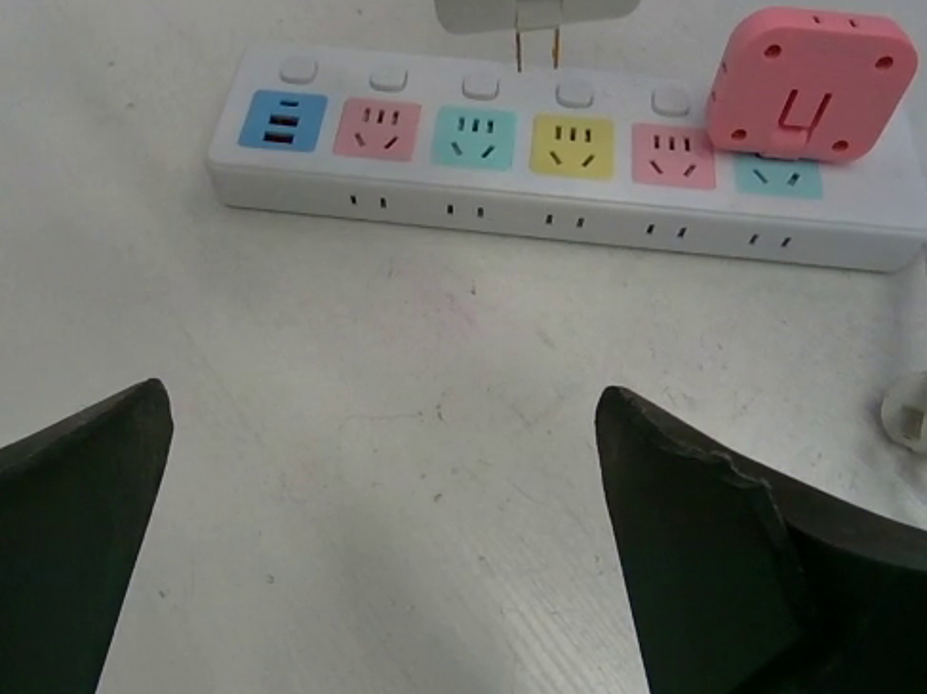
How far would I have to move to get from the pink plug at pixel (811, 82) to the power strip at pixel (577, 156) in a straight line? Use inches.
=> 3.6
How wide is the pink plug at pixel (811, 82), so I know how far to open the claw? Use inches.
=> 2.7
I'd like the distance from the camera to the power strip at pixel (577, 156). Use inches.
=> 12.3
